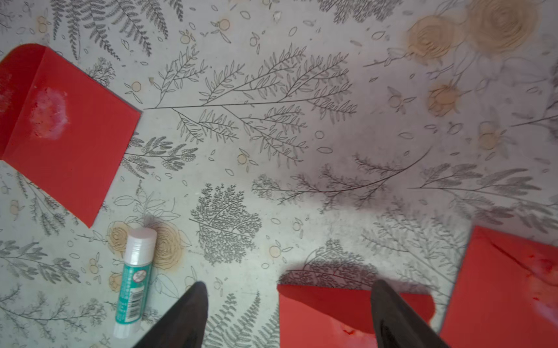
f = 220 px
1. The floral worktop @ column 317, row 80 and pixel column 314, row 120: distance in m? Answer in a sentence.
distance from the floral worktop @ column 317, row 80 to pixel column 314, row 120 is roughly 0.026 m
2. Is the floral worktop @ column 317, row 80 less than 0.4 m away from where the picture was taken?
yep
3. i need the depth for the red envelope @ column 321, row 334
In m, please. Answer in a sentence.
As far as I can tell, the red envelope @ column 321, row 334 is 0.153 m from the camera.
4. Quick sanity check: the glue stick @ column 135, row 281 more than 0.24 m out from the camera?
nope
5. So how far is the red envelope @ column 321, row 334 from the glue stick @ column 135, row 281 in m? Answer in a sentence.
From the red envelope @ column 321, row 334 to the glue stick @ column 135, row 281 it is 0.151 m.
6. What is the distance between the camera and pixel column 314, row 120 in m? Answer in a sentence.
The camera is separated from pixel column 314, row 120 by 0.157 m.
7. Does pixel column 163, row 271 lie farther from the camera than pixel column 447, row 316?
yep
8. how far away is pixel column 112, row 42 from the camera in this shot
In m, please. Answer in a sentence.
Measured from the camera, pixel column 112, row 42 is 0.188 m away.
